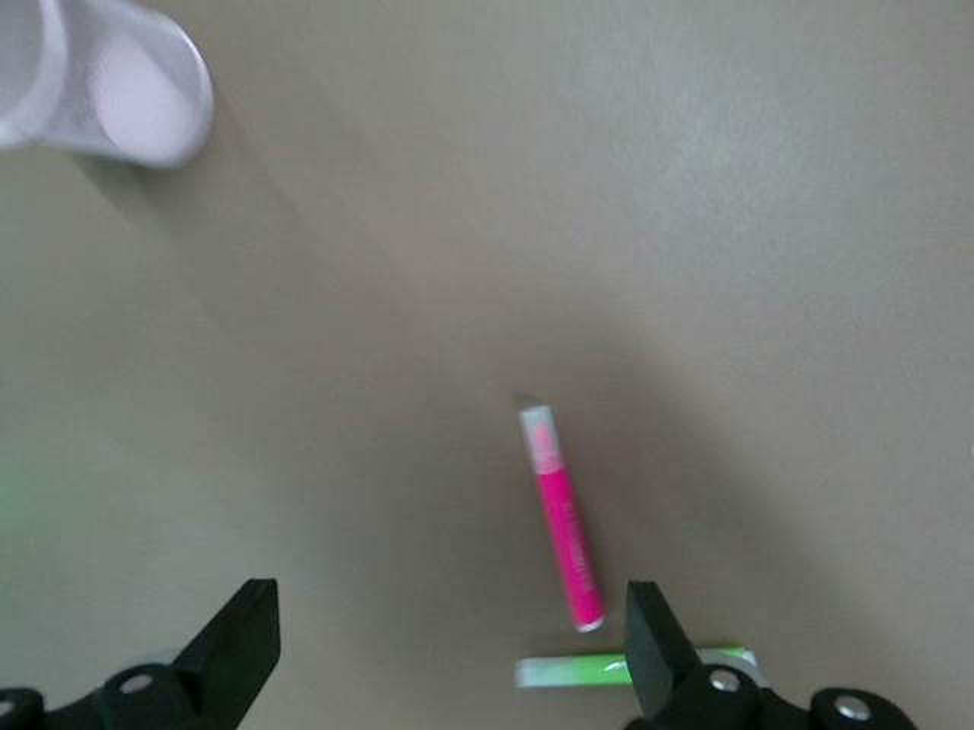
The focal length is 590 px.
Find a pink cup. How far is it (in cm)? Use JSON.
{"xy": [130, 99], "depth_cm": 29.5}
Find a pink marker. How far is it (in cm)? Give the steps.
Position in the image: (562, 519)
Edge pixels: (533, 408), (592, 629)
Apparent size = sqrt((592 - 533)**2 + (629 - 408)**2) = 229 px
Actual size ~ 13.3 cm
Depth = focal length * actual size / apparent size = 590 * 13.3 / 229 = 34.3 cm
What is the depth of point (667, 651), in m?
0.115
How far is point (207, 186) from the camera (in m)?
0.353
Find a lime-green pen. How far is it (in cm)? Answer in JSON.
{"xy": [571, 669], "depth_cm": 34.3}
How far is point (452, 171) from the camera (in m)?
0.314
